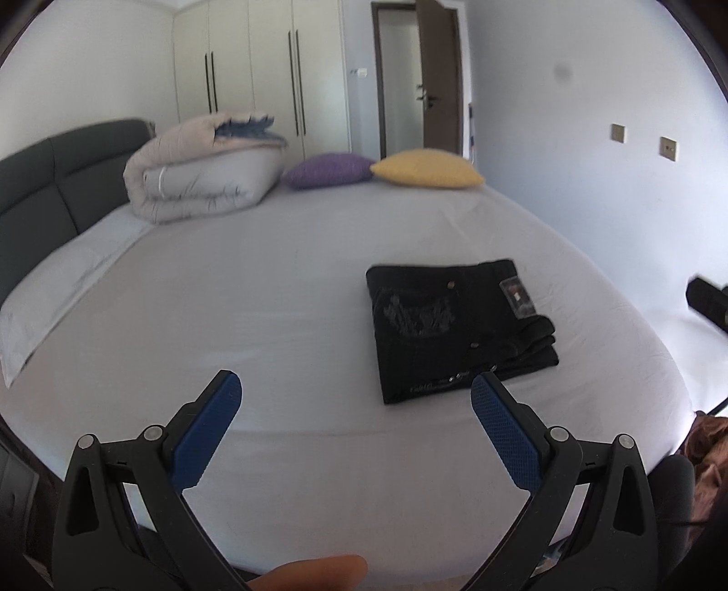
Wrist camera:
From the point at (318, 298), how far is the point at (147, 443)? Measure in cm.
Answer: 42.3
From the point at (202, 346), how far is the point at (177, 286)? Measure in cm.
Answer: 24.1
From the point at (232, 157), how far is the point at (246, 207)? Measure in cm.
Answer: 21.4
